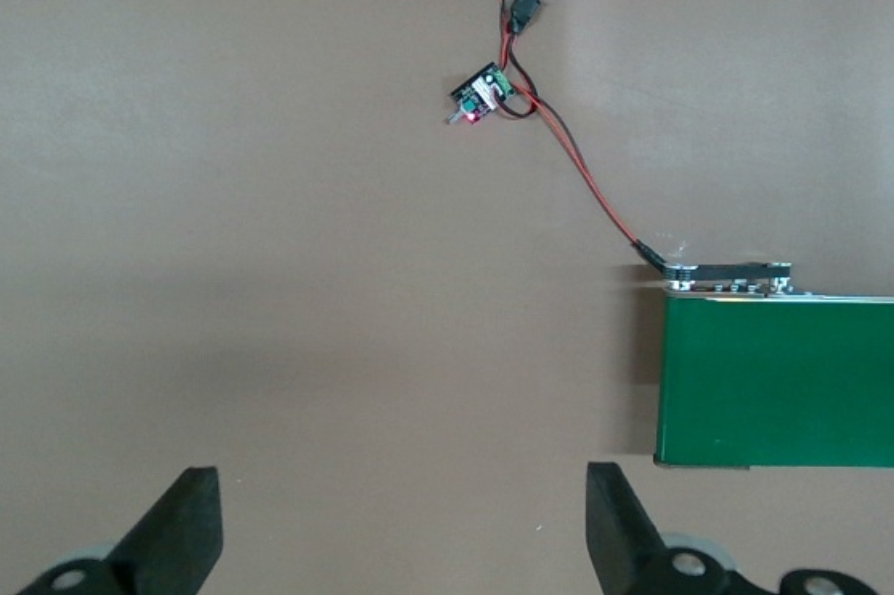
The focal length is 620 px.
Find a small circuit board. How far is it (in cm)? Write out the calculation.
Location: (479, 97)
Endpoints: (448, 120), (505, 77)
Size in pixels = √((505 - 448)² + (120 - 77)²) = 71 px
Actual size ≈ 6.4 cm
Distance from the camera = focal length · actual size / size in pixels = 620 · 6.4 / 71 = 55.9 cm
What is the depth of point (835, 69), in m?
0.570
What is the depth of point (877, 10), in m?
0.564
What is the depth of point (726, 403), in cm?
53.5
